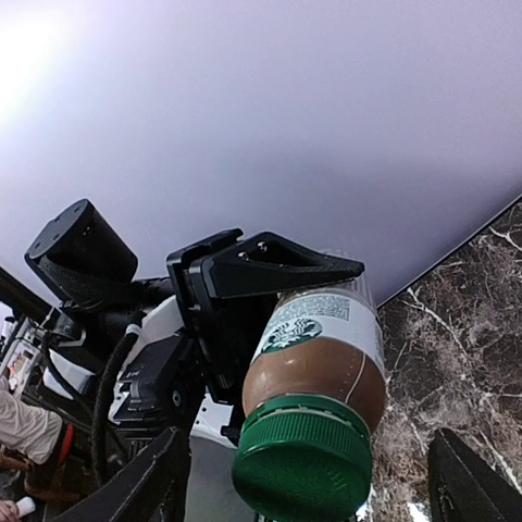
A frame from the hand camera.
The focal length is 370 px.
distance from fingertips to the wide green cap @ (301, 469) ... 0.006 m
